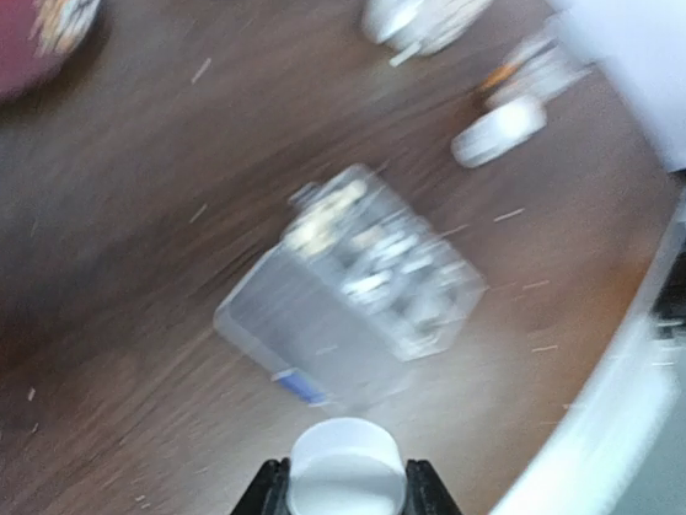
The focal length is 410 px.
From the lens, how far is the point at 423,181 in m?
0.304

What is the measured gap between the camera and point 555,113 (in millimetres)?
373

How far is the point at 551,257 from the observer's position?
0.332 meters

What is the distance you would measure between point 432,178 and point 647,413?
35.1cm

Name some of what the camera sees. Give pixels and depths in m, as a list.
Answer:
- round white cap [346,489]: 0.082 m

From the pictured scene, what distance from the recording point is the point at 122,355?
0.716ft

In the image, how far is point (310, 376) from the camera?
0.251 metres

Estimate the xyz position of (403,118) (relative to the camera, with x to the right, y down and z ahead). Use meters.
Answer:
(0.047, -0.109, 0.309)

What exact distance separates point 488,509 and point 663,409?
0.884ft

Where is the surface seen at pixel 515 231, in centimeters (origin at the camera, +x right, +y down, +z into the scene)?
(14.3, -2.2, 32.3)

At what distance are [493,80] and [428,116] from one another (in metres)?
0.096

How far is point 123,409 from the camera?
0.212m

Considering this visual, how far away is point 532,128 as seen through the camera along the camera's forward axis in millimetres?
281

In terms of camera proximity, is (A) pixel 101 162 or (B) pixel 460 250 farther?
(B) pixel 460 250

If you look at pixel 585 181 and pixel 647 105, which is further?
pixel 647 105

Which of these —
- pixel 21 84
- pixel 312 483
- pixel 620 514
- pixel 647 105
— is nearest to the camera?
pixel 312 483

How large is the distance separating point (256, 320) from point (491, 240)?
0.190 meters

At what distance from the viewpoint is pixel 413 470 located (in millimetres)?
86
